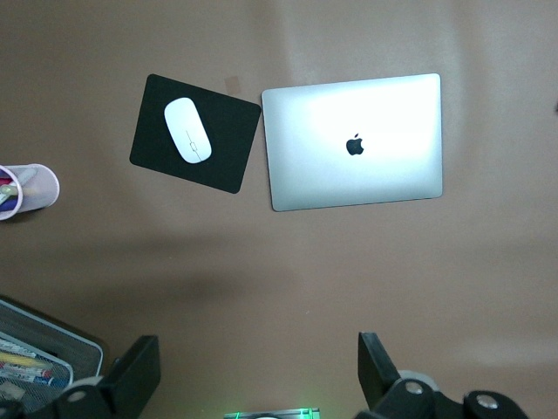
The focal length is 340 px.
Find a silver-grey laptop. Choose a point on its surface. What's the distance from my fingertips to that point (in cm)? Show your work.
Where the fingertips would meet: pixel (260, 341), depth ≈ 16.4 cm
Silver-grey laptop: pixel (350, 143), depth ≈ 58.8 cm
Ahead = object depth - fingertip depth = 58.8 - 16.4 = 42.4 cm
Right of the fingertips ≈ 12.9 cm
Down from the fingertips ≈ -18.3 cm
Straight-line distance = √(ahead² + right² + down²) = √(42.4² + 12.9² + (-18.3)²) = 47.9 cm
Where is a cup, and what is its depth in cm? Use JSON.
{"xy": [31, 188], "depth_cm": 57.1}
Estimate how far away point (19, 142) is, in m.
0.612
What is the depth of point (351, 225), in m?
0.617
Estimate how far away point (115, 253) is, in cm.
64.0
